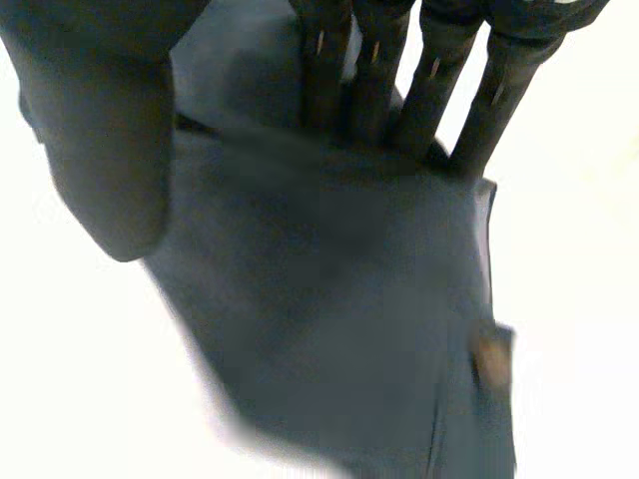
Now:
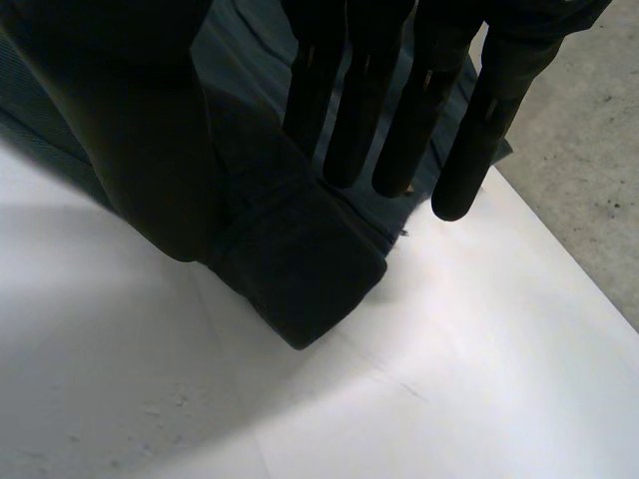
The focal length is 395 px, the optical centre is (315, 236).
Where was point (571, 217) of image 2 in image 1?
out of view
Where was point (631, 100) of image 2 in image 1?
out of view
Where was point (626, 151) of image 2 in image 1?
out of view
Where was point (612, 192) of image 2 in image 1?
out of view
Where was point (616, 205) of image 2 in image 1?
out of view
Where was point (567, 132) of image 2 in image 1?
out of view
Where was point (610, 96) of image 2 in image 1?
out of view
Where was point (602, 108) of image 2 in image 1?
out of view
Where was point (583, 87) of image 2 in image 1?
out of view
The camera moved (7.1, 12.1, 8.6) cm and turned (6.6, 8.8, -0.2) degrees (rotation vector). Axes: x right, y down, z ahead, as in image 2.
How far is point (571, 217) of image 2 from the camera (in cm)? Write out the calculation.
Match in image 1: out of view, so can't triangulate
Estimated depth ≈ 51.2 cm
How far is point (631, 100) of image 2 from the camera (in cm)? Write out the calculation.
Match in image 1: out of view, so can't triangulate
Estimated depth ≈ 47.0 cm
